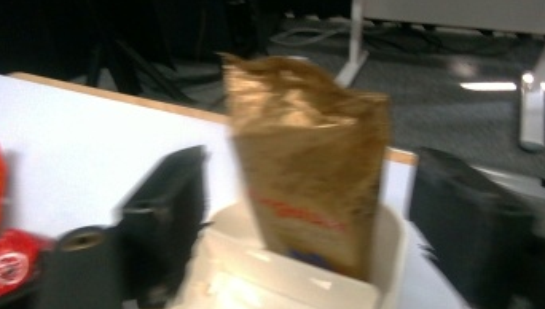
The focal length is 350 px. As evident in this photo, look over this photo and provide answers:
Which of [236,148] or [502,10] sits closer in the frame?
[236,148]

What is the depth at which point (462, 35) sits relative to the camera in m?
1.836

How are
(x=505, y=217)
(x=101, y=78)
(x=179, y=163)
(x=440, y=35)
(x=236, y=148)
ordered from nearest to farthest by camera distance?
(x=505, y=217) → (x=179, y=163) → (x=236, y=148) → (x=101, y=78) → (x=440, y=35)

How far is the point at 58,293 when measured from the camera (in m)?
0.053

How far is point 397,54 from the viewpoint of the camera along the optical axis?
1764 millimetres

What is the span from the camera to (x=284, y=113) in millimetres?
173

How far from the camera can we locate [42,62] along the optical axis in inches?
54.45

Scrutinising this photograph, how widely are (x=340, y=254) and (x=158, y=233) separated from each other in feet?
0.517

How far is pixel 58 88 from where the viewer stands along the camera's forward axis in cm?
55.2

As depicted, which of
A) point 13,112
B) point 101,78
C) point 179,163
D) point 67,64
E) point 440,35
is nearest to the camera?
point 179,163

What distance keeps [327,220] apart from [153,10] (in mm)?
1439

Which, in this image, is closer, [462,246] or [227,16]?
[462,246]

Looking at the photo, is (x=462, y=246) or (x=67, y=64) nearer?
(x=462, y=246)

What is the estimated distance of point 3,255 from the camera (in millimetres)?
295

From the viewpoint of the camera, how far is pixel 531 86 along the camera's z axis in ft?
4.587

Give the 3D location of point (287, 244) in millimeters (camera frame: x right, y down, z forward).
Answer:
(10, 60, 231)

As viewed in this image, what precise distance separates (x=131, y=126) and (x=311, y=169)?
350 mm

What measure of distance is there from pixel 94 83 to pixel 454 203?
1.729 m

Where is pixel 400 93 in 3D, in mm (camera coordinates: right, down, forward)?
(567, -271, 1528)

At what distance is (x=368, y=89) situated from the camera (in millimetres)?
1570

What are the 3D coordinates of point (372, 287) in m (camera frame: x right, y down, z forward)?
(0.058, 0.077, 0.200)

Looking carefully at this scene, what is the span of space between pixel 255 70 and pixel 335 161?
6.2cm

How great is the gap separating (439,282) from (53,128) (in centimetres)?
49.5
